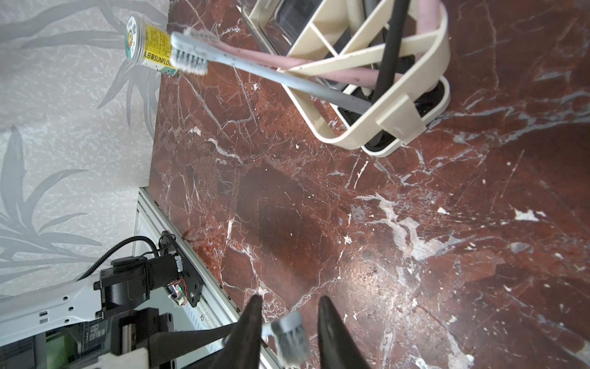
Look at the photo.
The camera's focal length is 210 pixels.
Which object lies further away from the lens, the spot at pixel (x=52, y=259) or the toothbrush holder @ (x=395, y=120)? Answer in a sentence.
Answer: That would be the spot at pixel (x=52, y=259).
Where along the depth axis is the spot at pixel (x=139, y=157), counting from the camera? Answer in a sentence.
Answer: Its depth is about 634 millimeters.
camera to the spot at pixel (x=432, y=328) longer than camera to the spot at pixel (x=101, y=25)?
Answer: No.
